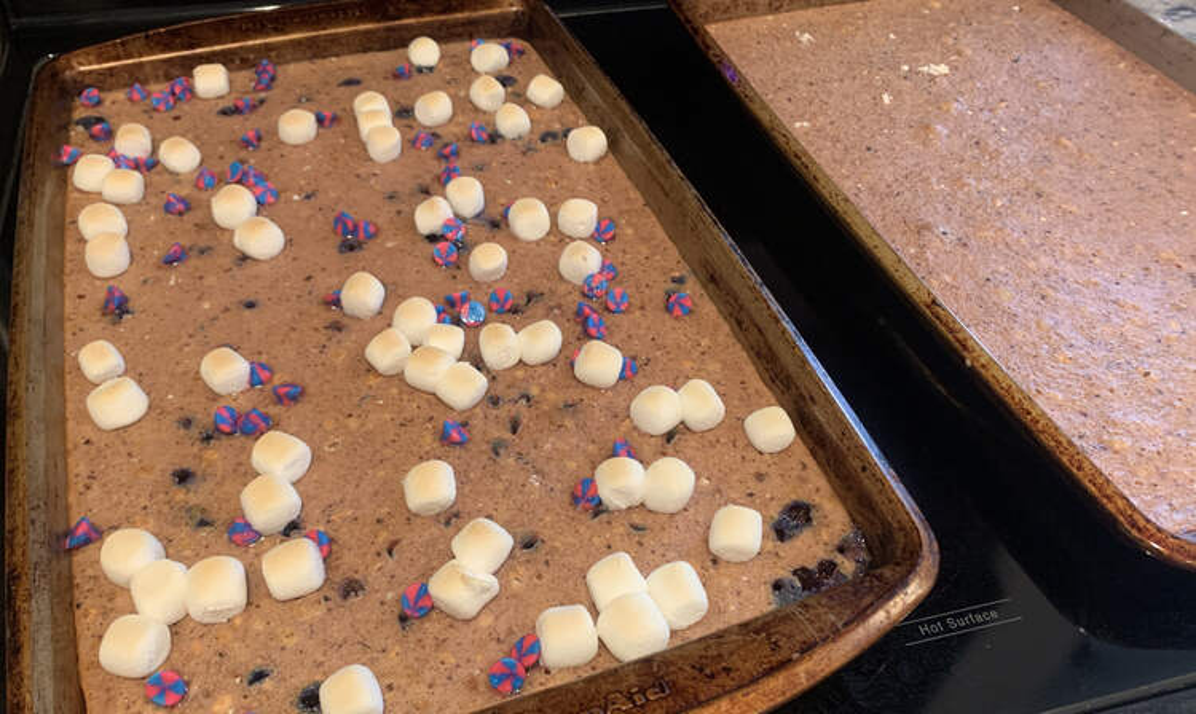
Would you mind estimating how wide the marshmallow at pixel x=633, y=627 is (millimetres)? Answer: approx. 26 mm
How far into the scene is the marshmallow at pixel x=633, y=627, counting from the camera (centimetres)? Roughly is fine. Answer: approx. 48 cm
